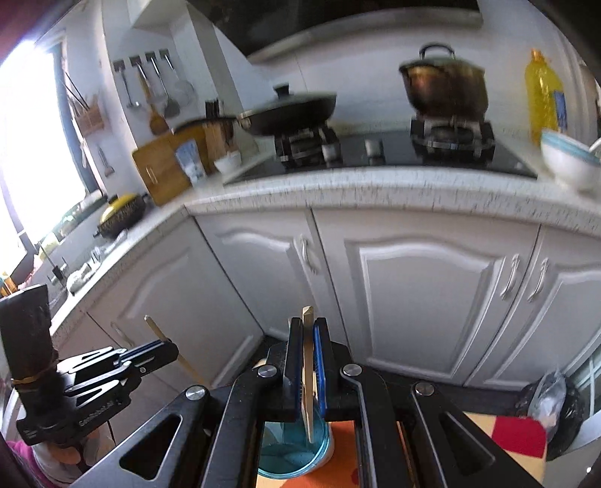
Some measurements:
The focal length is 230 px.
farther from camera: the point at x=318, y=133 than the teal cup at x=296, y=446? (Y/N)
Y
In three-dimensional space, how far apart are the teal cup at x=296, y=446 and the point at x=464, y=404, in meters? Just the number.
0.692
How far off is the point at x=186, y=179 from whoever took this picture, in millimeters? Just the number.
856
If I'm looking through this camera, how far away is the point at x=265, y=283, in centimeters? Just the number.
74.0
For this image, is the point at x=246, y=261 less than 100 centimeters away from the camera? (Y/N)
Y
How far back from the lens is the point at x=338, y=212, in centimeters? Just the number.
42.3
